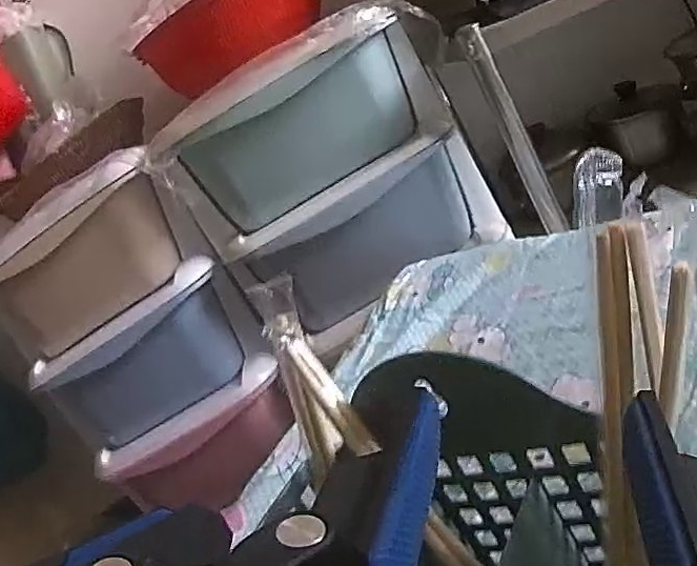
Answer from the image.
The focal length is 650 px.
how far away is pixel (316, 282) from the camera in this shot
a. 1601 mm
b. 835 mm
b
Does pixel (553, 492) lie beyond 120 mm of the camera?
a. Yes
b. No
a
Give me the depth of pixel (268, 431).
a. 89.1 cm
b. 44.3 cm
a
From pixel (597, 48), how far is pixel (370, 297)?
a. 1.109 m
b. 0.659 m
b
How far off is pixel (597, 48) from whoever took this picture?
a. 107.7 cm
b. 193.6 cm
a
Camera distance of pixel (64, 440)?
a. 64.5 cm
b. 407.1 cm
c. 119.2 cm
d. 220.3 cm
c
